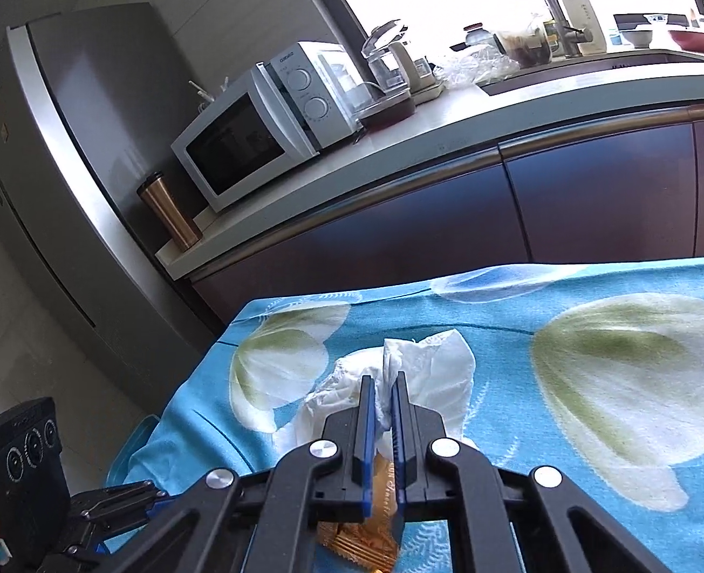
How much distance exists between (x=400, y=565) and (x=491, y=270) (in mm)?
208

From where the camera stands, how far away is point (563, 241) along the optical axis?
1.439ft

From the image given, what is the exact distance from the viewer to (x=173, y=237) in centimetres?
72.1

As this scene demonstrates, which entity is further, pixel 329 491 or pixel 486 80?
pixel 486 80

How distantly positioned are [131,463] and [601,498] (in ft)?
1.510

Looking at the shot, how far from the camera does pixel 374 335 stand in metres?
0.260

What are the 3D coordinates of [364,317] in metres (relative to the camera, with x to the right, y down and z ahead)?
(0.010, 0.026, 0.279)

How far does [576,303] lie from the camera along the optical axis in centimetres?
17.0

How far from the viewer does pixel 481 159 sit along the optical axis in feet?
1.358

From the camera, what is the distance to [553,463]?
0.122 metres

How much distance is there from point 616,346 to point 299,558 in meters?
0.182

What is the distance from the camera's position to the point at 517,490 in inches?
2.40

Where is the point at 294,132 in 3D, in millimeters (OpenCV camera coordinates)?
(-122, -316, 624)

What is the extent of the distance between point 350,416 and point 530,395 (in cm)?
11.8

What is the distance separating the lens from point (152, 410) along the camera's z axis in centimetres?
125.2

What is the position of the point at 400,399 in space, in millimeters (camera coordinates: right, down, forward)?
(15, 36, 100)

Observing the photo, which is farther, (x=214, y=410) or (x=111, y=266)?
(x=111, y=266)

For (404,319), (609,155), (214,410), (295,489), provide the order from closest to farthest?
(295,489) < (404,319) < (214,410) < (609,155)

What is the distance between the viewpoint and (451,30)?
73.0 cm

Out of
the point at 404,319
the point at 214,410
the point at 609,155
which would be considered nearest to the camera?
the point at 404,319

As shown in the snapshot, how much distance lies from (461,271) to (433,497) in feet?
1.659

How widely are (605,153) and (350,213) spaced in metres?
0.406

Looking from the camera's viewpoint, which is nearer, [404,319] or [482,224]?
[404,319]
